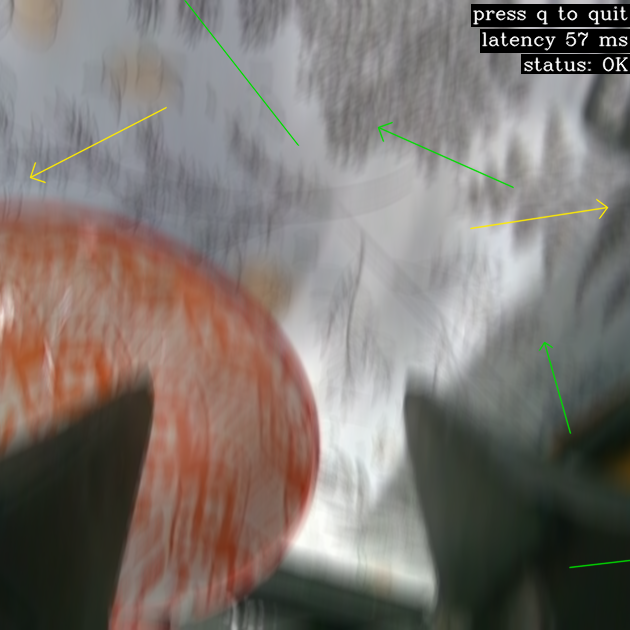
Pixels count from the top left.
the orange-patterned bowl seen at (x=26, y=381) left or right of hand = left
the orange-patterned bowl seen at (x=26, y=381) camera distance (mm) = 168
